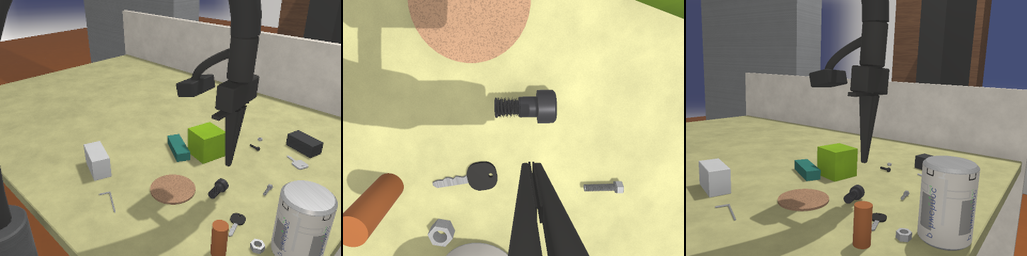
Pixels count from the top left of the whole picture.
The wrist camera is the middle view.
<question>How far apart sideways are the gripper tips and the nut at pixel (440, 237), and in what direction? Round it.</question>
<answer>Approximately 7 centimeters to the left.</answer>
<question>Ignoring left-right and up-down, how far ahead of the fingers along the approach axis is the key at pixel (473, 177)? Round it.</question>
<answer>I'd say 7 centimeters.</answer>
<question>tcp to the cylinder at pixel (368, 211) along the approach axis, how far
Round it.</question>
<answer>Approx. 3 centimeters.</answer>
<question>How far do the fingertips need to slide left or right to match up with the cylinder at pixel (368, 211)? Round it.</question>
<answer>It's 11 centimeters to the left.</answer>
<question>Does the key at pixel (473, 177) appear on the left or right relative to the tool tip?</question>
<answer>Left, no doubt.</answer>
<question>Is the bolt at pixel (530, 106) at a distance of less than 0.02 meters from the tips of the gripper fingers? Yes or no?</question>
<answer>No</answer>
